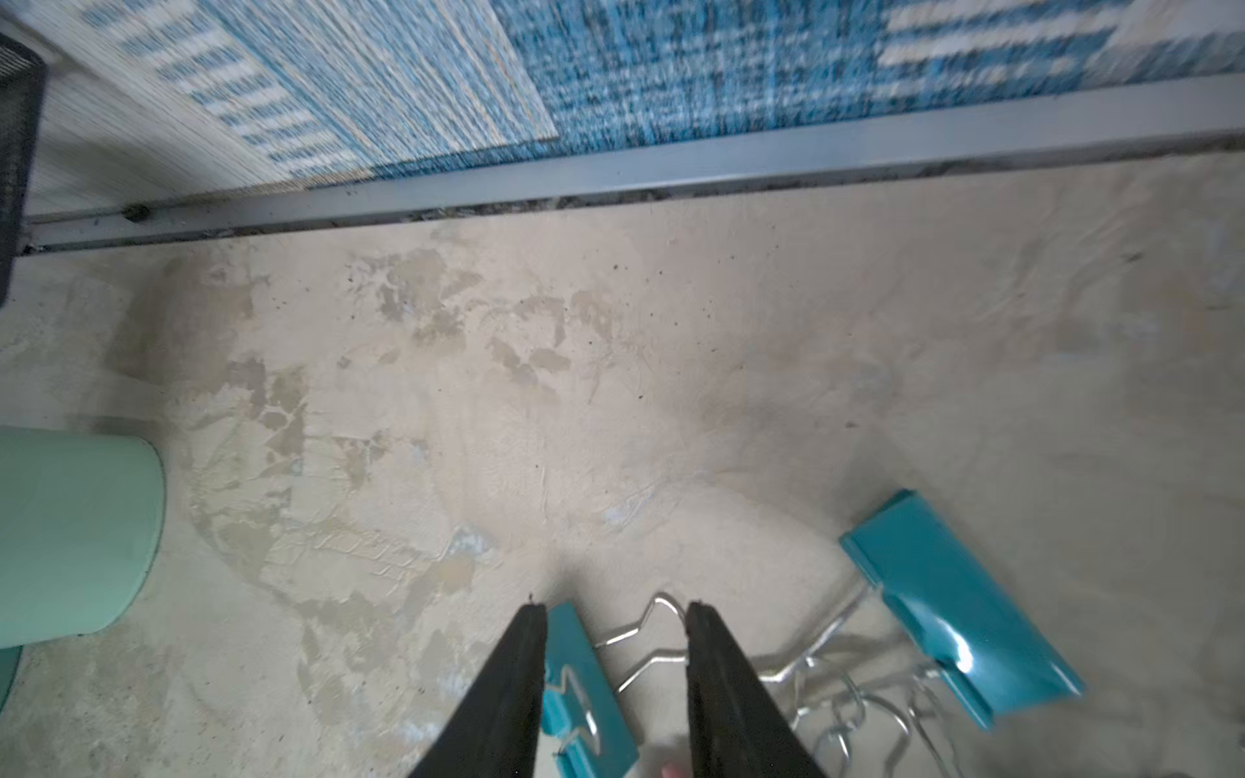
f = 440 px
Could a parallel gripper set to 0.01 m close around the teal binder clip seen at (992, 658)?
Nope

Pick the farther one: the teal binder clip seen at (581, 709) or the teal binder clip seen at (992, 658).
teal binder clip seen at (581, 709)

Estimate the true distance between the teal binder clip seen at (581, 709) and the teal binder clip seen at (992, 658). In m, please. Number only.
0.113

